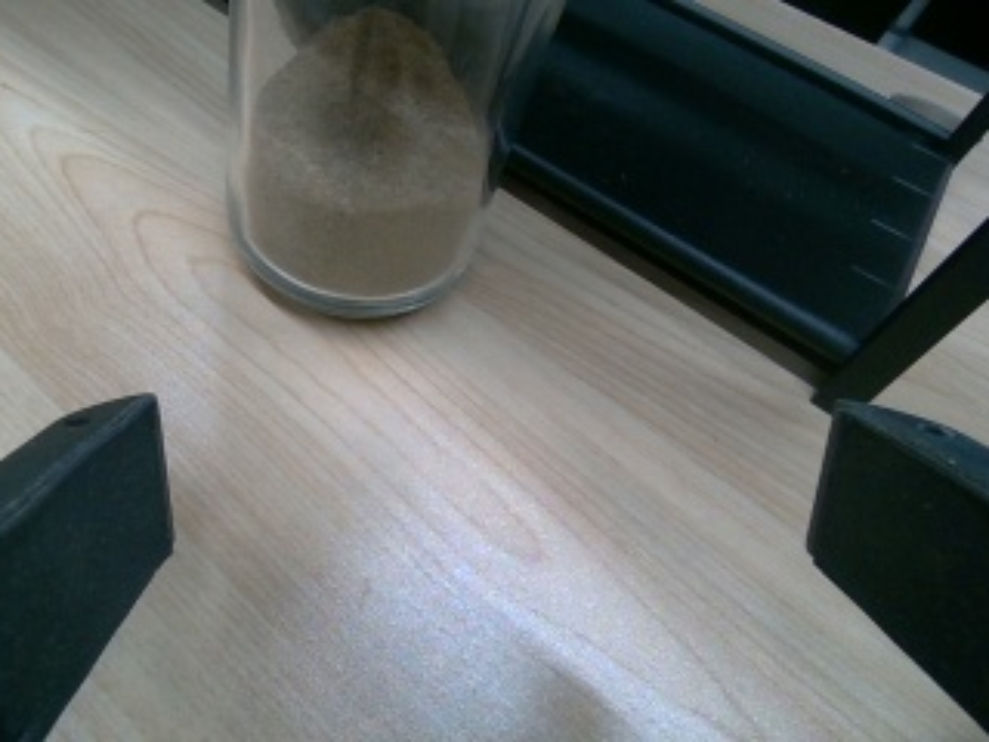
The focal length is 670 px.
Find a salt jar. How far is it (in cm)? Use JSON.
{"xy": [378, 85], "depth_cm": 11.5}
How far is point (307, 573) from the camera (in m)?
0.116
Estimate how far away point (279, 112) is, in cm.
12.4
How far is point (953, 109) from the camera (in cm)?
37.1
